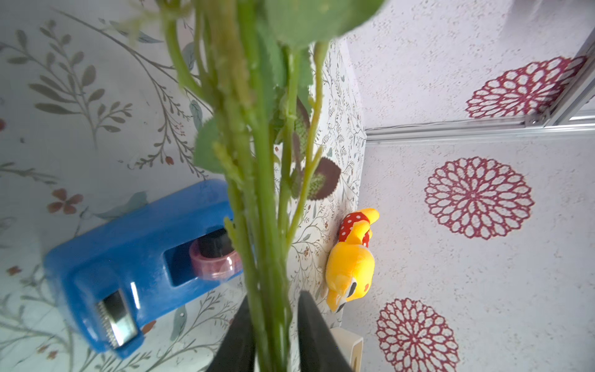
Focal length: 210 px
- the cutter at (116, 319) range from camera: 88 mm
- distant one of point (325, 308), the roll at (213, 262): Point (325, 308)
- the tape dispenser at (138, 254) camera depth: 102 mm
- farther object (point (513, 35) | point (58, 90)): Point (513, 35)
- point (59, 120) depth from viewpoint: 97 mm
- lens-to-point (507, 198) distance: 487 mm
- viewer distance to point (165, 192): 139 mm
